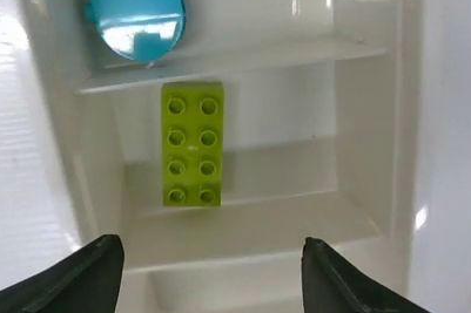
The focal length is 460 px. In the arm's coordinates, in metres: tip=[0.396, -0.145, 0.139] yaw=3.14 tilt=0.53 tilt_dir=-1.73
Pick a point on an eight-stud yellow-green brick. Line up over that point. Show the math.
Eight-stud yellow-green brick: pixel (193, 143)
Spot straight below the gripper: (195, 161)
Gap right in the image ≈ -0.001 m
Gap up in the image ≈ 0.009 m
Image right, in the arm's axes = (cos(yaw), sin(yaw)) = (cos(3.14), sin(3.14)) = (-1.000, 0.002)
Image up, in the arm's axes = (-sin(yaw), cos(yaw)) = (-0.002, -1.000)
Move = gap right * image right + gap up * image up = -0.001 * (-1.000, 0.002) + 0.009 * (-0.002, -1.000) = (0.001, -0.009) m
New position = tip + move = (0.396, -0.145) + (0.001, -0.009) = (0.397, -0.154) m
Length of the move = sqrt(0.001^2 + (-0.009)^2) = 0.009 m
Lined up already (within 0.02 m)? 0.009 < 0.02, so yes
